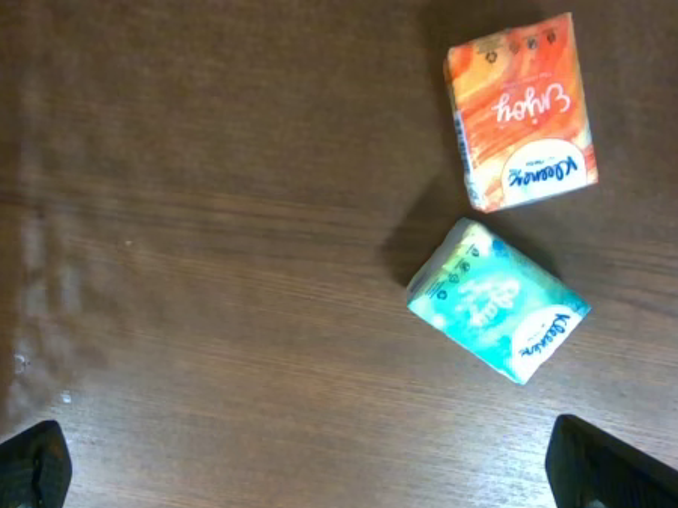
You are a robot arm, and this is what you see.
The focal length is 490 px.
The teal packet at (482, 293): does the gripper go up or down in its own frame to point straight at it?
down
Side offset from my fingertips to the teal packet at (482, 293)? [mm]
right: 82mm
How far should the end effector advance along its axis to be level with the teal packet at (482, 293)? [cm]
13.6cm
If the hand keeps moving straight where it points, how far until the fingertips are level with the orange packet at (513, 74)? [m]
0.156m
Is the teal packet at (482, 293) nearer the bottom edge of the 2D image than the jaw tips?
no
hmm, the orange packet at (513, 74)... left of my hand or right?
right
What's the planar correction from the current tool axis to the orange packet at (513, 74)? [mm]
right: 87mm and up: 57mm
